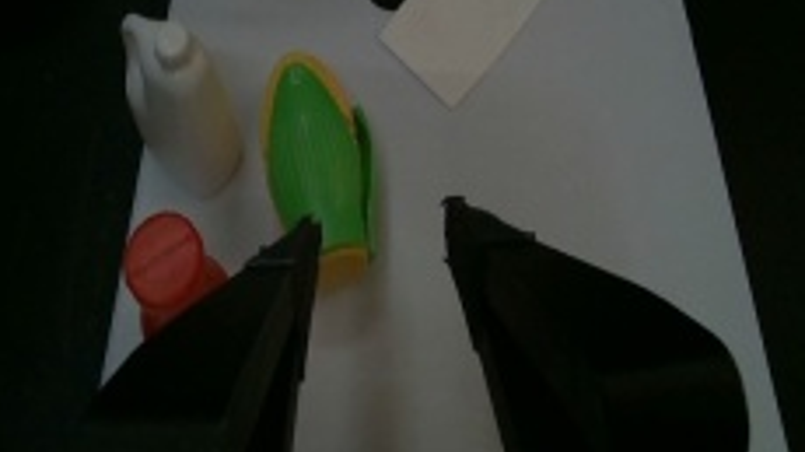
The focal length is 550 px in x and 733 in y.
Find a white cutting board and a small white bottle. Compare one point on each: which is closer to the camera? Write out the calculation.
White cutting board: pixel (589, 152), depth ≈ 25.6 cm
Small white bottle: pixel (173, 85), depth ≈ 18.8 cm
Depths: 18.8 < 25.6
Closer to the camera: small white bottle
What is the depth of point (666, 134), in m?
0.26
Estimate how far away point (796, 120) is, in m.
0.28
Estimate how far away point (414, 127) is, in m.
0.25
